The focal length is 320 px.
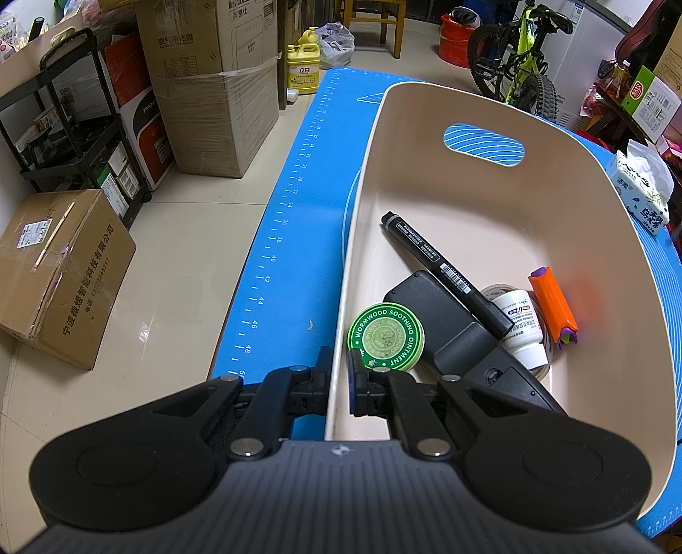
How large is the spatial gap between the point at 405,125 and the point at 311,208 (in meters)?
0.117

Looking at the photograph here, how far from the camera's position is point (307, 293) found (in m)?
0.251

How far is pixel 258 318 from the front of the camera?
236mm

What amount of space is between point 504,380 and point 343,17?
1.965m

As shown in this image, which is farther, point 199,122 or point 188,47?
point 199,122

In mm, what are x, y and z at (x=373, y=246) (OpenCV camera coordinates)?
(26, -27, 271)

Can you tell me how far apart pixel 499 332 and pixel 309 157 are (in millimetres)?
264

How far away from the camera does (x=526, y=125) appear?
0.742 feet

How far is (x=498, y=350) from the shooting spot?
19.0cm

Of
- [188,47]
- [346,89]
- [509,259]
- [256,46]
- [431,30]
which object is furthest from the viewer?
[431,30]

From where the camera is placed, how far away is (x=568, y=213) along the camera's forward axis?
243 millimetres

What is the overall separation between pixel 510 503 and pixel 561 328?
21.3 cm

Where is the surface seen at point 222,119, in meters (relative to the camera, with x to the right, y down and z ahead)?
(-0.336, -0.442, 0.766)

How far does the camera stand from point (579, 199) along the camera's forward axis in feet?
0.741

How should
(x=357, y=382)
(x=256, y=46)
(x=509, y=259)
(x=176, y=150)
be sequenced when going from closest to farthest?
(x=357, y=382) < (x=509, y=259) < (x=256, y=46) < (x=176, y=150)

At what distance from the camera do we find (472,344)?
196mm

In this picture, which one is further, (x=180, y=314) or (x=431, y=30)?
(x=431, y=30)

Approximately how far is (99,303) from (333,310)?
2.378 feet

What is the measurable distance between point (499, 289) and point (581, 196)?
0.406ft

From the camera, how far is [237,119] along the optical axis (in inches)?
31.57

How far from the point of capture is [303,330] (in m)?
0.235

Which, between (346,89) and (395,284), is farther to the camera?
(346,89)

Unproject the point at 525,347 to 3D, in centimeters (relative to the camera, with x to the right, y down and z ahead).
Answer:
(13.2, 5.0, 19.9)
